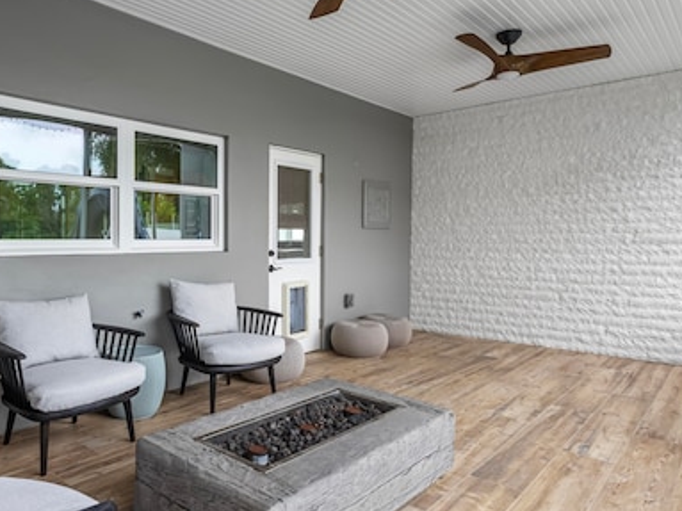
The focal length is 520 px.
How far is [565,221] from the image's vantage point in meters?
5.97

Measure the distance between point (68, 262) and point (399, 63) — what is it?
3.32 meters

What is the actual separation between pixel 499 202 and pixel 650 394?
8.38ft

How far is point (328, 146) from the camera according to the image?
5.36 metres

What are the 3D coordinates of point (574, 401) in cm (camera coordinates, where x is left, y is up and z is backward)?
(-165, -106, -417)

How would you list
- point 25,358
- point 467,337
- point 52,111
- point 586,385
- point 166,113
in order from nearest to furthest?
point 25,358 < point 52,111 < point 166,113 < point 586,385 < point 467,337

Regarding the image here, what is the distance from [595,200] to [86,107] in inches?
197

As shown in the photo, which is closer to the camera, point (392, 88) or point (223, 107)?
point (223, 107)

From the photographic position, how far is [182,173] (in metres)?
3.94

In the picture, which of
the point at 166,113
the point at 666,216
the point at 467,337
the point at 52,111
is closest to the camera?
the point at 52,111

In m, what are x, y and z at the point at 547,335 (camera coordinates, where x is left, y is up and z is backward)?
(-2.16, -0.85, -6.11)

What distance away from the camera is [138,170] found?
3.59m

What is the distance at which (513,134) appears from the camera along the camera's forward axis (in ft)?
20.4

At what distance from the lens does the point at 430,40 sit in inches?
166

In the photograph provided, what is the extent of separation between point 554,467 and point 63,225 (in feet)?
10.5

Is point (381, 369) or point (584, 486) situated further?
point (381, 369)

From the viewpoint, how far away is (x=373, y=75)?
5.10m

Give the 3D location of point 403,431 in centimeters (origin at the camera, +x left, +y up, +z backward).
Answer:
(-25, -77, -237)

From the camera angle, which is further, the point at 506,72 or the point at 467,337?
the point at 467,337

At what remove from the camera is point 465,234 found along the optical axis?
21.5 ft

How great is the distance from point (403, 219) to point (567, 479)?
13.9 feet

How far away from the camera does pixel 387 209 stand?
638 cm

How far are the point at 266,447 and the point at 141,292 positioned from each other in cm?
193
